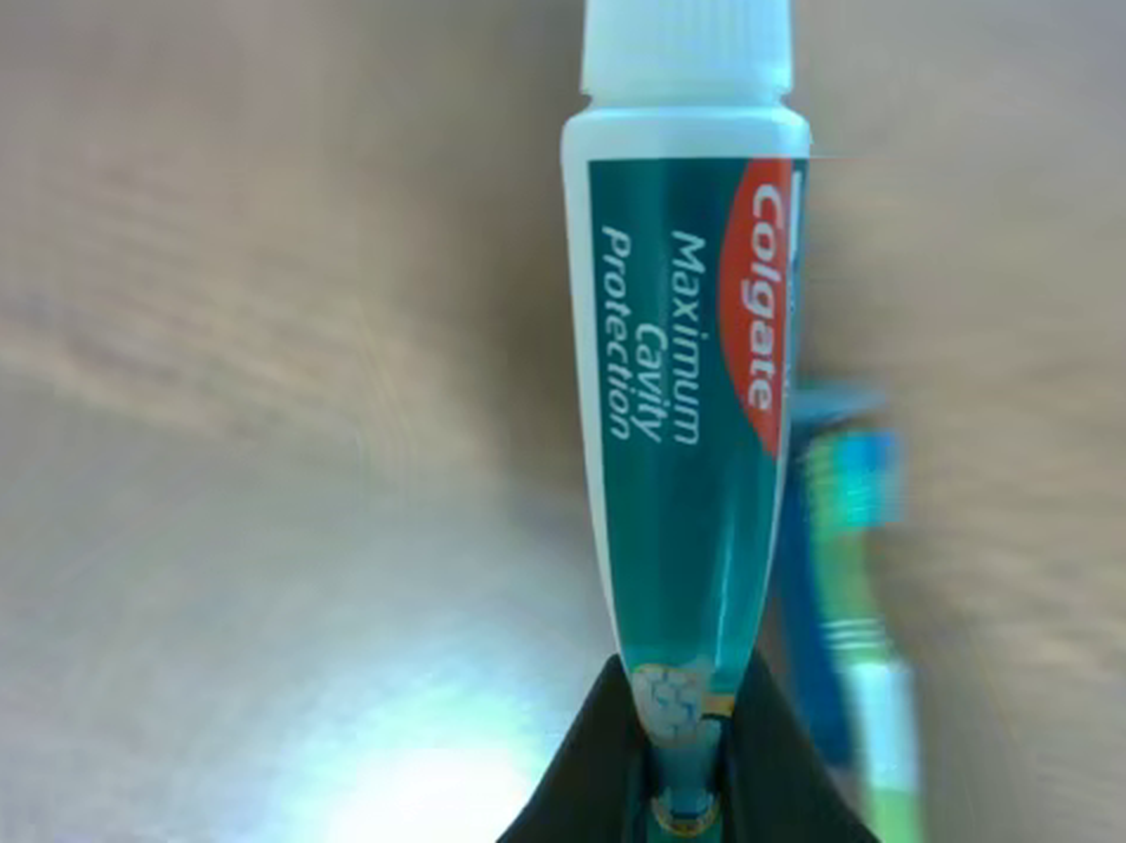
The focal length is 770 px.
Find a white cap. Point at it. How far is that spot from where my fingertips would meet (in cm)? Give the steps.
Where the fingertips would meet: at (656, 691), depth ≈ 9.5 cm
White cap: at (671, 41), depth ≈ 6.4 cm
Forward = object depth − fingertip depth = 6.4 − 9.5 = -3.1 cm
Right of the fingertips ≈ 0.2 cm
Down from the fingertips ≈ -6.5 cm
Distance = √(forward² + right² + down²) = √((-3.1)² + 0.2² + (-6.5)²) = 7.2 cm
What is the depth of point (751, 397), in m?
0.067
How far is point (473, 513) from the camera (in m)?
0.231
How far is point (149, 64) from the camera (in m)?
0.233
